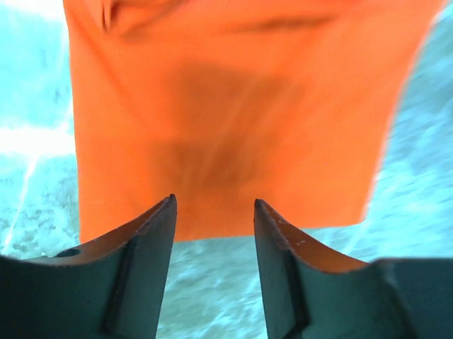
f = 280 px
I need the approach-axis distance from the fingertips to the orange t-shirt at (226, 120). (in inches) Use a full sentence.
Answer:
Looking down the gripper's axis, the fingertips are behind the orange t-shirt at (226, 120) by 2.6 inches.
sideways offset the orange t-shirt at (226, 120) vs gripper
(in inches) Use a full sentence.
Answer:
The arm's lateral step to align the jaws with the orange t-shirt at (226, 120) is 0.2 inches to the right.
